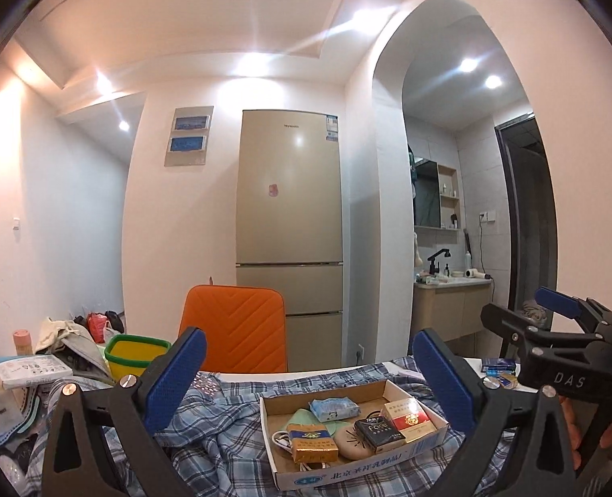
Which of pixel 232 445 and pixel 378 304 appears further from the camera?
pixel 378 304

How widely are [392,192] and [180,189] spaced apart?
1402 mm

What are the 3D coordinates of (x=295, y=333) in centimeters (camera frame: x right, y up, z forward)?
(-5.2, -41.3, 115.8)

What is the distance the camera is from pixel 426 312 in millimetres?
1407

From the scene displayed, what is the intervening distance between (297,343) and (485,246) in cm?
181.7

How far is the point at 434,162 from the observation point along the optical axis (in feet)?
6.22

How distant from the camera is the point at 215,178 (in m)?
1.59

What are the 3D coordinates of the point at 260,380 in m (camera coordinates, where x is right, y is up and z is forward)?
(-0.102, -0.292, 0.484)

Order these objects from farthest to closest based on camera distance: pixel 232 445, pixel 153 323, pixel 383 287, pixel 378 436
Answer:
pixel 153 323
pixel 383 287
pixel 232 445
pixel 378 436

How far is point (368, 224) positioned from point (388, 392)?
1213mm

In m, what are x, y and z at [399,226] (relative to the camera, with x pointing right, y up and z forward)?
(0.552, 0.133, 1.378)

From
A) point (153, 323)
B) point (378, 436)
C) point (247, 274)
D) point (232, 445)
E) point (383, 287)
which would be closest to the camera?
point (378, 436)

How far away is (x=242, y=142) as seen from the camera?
3.721 feet

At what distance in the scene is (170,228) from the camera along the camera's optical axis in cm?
152.4

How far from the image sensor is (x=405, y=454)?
8.36 inches

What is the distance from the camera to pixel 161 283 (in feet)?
4.93

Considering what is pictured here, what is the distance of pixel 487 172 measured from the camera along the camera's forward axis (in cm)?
170.9

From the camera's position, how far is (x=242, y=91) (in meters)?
1.64

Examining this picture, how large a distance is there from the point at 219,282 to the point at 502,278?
2.22 metres

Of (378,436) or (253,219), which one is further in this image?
(253,219)

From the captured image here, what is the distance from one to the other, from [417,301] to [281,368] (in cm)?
114.5

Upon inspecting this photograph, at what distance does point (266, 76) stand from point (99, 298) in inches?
123.29

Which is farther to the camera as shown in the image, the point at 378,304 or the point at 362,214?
the point at 362,214
